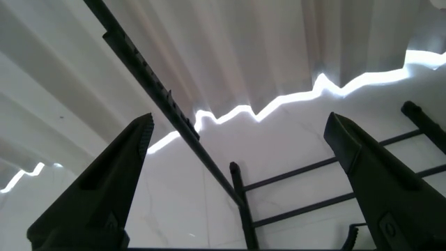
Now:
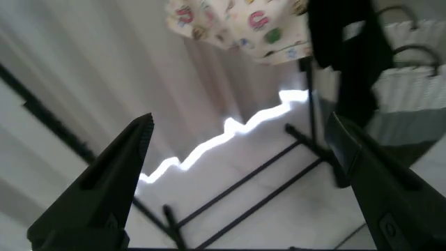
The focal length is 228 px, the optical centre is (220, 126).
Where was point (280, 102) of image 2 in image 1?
[401, 66]
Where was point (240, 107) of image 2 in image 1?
[343, 65]
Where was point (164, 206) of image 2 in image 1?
[231, 164]
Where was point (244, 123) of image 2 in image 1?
[341, 84]
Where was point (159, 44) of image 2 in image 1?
out of view
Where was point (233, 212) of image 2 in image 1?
[310, 192]
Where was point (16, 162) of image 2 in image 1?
[98, 89]
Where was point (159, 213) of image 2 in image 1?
[225, 168]
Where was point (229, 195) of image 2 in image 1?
[308, 171]
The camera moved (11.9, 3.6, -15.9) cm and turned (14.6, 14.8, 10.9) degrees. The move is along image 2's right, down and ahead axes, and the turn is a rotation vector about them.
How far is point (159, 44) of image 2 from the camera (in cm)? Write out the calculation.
In image 1: out of view, so can't triangulate
Depth by eye: about 90.3 cm
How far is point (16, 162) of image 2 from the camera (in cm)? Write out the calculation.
In image 1: (98, 89)
Lens distortion: small
With the camera's turn undone = (98, 89) rotated by (-14.6, -14.8, -10.9) degrees = (7, 181)
Shift in y = 181 - 162 = 19 px
Pixels from centre = 181 - 126 = 55 px
Depth = (focal length * move down - pixels from centre * move ahead) / shift = (228 * 3.6 - 55 * (-15.9)) / 19 = (820.8 - (-874.5)) / 19 = 1695.3 / 19 = 89.2 cm
